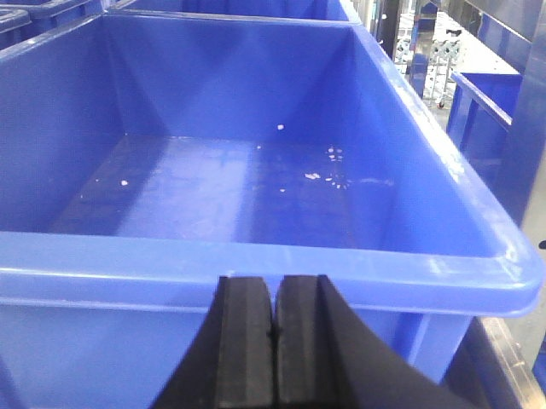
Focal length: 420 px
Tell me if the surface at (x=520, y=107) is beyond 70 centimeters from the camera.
No.

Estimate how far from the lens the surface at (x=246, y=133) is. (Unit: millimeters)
608 millimeters.

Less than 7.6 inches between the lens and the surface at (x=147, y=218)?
No.

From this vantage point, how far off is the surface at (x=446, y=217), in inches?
9 inches.

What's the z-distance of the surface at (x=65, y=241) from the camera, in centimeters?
15 centimeters.

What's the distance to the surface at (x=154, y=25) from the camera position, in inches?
21 inches.

